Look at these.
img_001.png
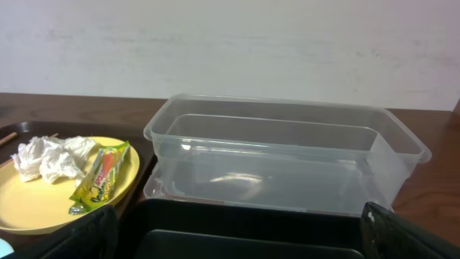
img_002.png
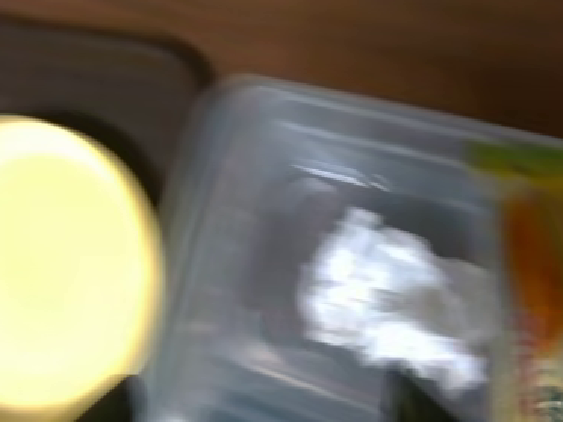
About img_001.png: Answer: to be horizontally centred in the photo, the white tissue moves right.
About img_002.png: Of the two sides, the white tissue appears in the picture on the right.
